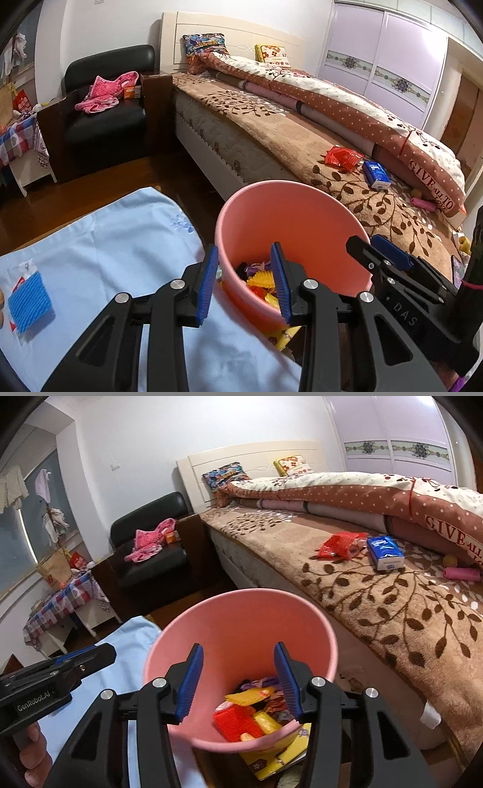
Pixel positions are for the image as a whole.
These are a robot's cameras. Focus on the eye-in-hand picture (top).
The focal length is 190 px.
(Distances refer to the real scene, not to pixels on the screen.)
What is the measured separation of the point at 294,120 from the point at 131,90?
118.4cm

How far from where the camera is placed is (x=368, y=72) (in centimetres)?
171.9

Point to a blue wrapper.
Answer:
[28,297]

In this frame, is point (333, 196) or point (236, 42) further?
point (236, 42)

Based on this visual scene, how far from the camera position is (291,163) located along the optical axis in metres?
0.444

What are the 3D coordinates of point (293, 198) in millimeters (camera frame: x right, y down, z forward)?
(88, 5, 316)

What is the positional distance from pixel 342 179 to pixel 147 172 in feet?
3.497

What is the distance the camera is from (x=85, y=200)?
0.829m

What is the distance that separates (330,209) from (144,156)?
1.202m

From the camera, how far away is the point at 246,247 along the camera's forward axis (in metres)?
0.365

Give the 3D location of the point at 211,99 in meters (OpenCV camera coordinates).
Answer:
(-0.132, -0.421, 0.746)

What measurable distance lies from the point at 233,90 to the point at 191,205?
0.612 m

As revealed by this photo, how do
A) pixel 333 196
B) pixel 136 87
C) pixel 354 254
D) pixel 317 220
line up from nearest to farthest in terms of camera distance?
pixel 354 254
pixel 317 220
pixel 333 196
pixel 136 87

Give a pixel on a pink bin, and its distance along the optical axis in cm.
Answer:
(293, 212), 32.8 cm

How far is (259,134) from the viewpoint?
0.523 m

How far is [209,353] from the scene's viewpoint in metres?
0.139

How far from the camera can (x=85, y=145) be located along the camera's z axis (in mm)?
828

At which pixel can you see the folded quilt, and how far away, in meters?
(352, 104), 0.469 meters

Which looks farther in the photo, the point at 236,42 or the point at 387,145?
the point at 236,42

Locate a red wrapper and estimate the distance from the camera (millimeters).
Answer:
(342, 158), 399 millimeters

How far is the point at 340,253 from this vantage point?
0.282 meters

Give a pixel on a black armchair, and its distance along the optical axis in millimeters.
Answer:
(107, 113), 868 millimeters

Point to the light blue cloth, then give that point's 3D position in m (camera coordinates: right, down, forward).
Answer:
[120, 259], at (-0.154, 0.079, 0.196)
